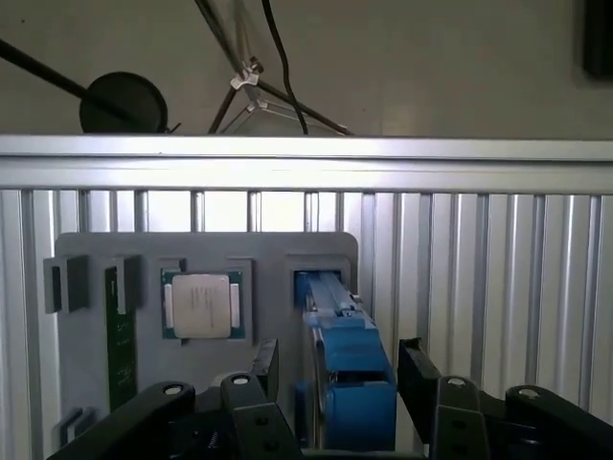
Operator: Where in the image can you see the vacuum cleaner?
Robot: Not in the image
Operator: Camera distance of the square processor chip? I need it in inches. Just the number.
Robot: 9.6
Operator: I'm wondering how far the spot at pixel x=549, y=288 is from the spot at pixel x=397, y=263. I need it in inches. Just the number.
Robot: 4.4
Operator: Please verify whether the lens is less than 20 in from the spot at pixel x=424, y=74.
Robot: Nope
